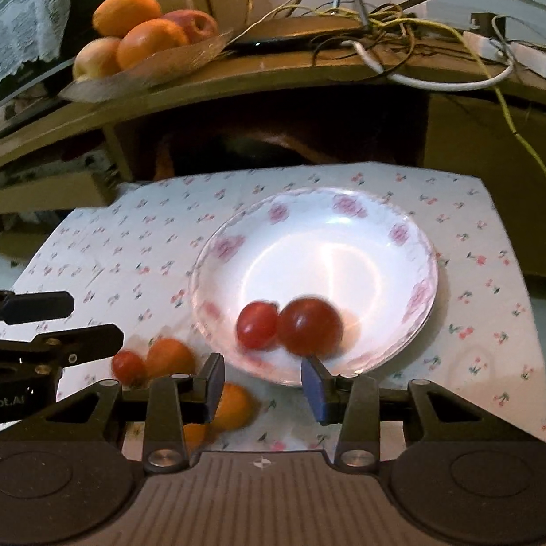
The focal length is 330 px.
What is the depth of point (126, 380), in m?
0.219
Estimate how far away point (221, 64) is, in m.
0.336
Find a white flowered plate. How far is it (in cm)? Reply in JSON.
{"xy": [344, 247], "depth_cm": 26.4}
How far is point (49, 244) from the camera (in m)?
0.385
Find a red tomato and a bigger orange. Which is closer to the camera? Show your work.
Red tomato: at (257, 318), depth ≈ 20.8 cm
Bigger orange: at (107, 22), depth ≈ 27.9 cm
Compare the depths: 20.8 < 27.9
Answer: red tomato
